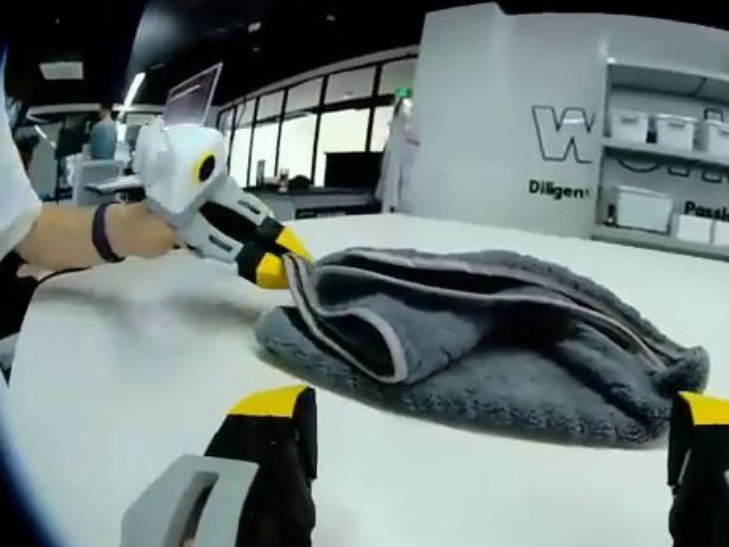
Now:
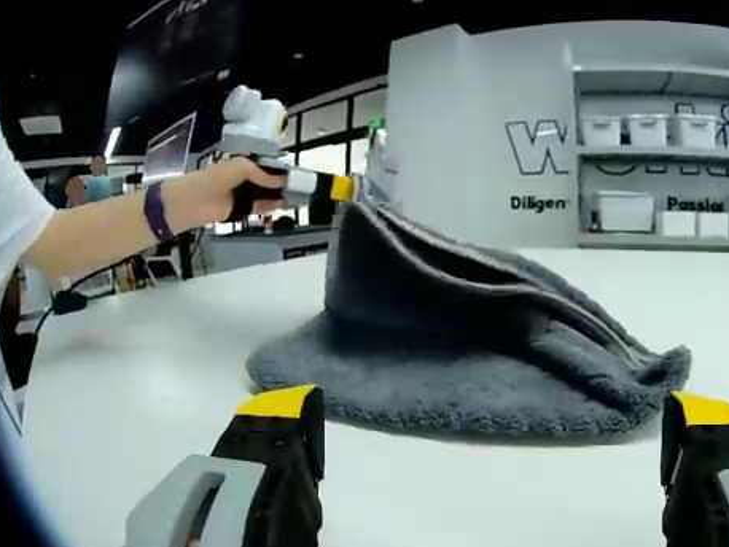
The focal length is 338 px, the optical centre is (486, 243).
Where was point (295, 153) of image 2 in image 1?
[317, 114]
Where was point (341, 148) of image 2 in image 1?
[364, 113]
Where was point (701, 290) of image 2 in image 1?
[714, 299]
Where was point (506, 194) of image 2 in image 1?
[525, 177]
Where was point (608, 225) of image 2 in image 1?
[624, 220]
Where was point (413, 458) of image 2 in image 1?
[424, 444]
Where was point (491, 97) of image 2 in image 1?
[521, 79]
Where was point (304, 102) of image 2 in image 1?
[332, 64]
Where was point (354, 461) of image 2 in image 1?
[360, 442]
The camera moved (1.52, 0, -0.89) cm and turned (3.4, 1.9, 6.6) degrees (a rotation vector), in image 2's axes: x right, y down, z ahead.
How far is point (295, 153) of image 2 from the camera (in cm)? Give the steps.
In image 1: (317, 114)
Lens distortion: too large to triangulate
Estimated depth ≈ 409.1 cm
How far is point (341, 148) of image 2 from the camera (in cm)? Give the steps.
In image 1: (364, 113)
Lens distortion: too large to triangulate
Estimated depth ≈ 380.4 cm
